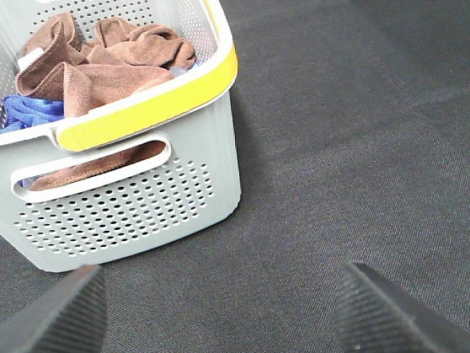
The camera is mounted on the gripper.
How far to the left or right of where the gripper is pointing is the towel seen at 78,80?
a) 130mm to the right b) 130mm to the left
b)
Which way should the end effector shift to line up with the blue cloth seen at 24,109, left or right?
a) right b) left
b)
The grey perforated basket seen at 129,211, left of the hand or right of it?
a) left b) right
a)
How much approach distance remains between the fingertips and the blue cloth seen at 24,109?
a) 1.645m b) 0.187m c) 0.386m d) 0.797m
c)
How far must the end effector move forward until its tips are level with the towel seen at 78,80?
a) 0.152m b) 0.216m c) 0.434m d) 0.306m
d)
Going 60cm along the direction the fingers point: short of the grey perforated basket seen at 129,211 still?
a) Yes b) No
b)
